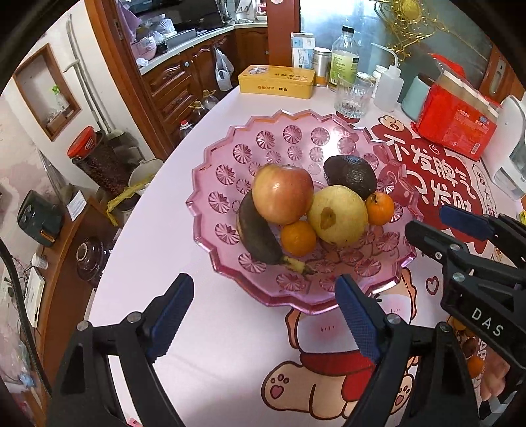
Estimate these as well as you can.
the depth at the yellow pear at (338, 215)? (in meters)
Approximately 0.197 meters.
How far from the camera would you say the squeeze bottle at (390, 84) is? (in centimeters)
Its depth is about 32.8 centimeters.
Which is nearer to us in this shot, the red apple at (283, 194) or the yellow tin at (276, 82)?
The red apple, it seems.
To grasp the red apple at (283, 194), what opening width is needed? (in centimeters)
I'd estimate 6.4 centimeters.
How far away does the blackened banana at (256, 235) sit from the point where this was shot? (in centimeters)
The camera is 20.2 centimeters from the blackened banana at (256, 235).
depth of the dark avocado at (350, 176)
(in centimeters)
Close to 22.0 centimeters.
